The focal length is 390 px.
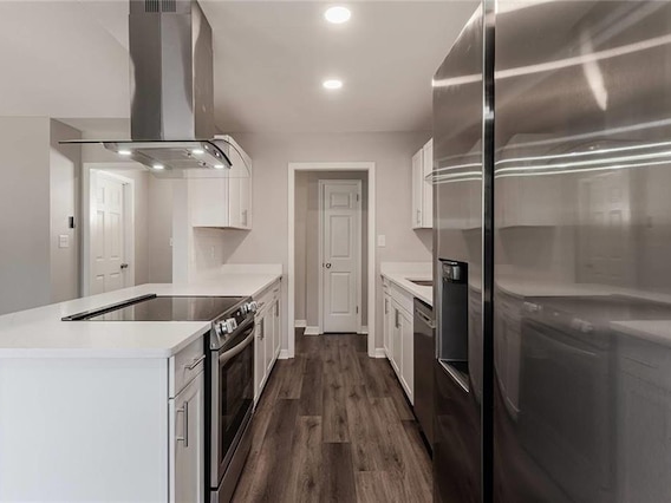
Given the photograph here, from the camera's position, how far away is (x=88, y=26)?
7.54ft

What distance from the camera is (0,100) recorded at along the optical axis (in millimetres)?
3378

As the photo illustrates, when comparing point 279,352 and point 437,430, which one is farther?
point 279,352

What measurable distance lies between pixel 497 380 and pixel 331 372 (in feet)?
10.3

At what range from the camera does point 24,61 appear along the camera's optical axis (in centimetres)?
277

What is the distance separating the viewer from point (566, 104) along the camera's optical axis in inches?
25.7

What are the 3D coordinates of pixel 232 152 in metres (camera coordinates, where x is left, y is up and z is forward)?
(0.92, 0.88, 3.49)

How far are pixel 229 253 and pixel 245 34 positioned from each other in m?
2.56

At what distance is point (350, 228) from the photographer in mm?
5579

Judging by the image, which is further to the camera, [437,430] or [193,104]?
[193,104]

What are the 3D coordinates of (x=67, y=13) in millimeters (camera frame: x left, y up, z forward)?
(1479, 1314, 2149)

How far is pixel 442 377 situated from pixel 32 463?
1.36m

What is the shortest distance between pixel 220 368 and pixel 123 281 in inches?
167

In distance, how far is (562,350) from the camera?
0.67m

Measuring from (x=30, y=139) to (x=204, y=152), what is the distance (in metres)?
2.97

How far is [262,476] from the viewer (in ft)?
7.03

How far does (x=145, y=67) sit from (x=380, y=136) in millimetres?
2820

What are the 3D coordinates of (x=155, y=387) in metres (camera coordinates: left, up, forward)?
(0.58, -0.44, 1.26)

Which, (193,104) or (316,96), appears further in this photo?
(316,96)

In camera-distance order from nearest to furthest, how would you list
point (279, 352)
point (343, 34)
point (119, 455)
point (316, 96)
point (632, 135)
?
point (632, 135), point (119, 455), point (343, 34), point (316, 96), point (279, 352)

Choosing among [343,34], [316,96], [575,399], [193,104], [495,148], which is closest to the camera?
[575,399]

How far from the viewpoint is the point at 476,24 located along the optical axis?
3.49ft

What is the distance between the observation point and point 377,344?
441 cm
